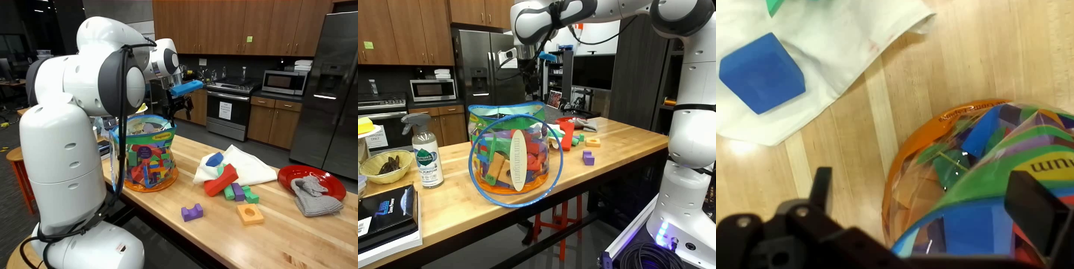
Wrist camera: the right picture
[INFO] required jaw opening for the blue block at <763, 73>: 83 millimeters
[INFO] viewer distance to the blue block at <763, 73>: 382 millimeters
